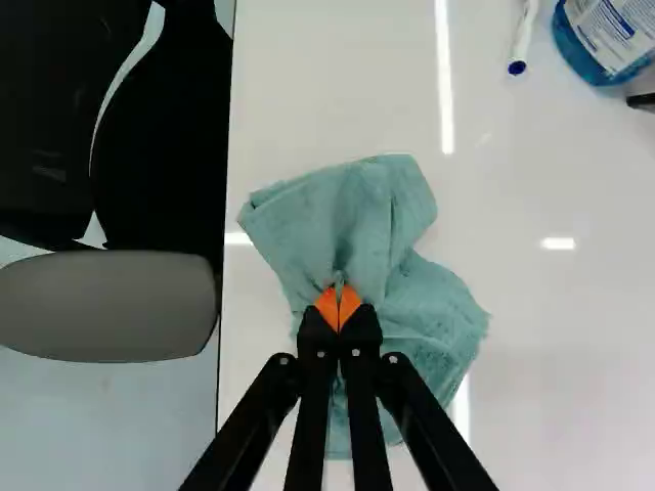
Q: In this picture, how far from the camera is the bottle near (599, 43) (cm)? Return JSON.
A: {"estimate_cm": 22.1}
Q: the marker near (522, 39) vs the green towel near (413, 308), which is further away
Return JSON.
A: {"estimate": "marker"}
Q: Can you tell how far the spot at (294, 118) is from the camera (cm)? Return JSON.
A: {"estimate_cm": 24.3}
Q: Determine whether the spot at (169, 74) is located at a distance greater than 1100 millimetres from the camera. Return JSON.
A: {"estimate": false}
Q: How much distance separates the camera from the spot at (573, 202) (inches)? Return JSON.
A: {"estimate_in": 9.3}
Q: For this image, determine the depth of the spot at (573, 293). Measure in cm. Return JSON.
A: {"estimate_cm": 22.7}
